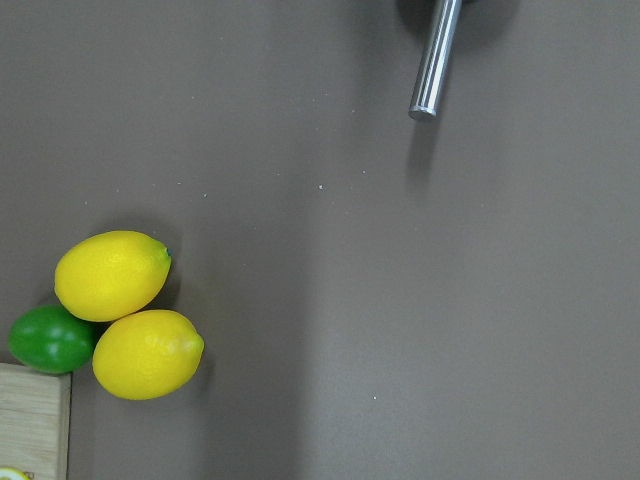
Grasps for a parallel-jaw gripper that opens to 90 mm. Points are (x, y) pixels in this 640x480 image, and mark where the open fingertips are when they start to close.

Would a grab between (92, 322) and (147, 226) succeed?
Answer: Yes

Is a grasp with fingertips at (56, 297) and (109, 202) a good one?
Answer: No

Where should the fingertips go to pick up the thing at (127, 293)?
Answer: [[102, 332], [210, 350]]

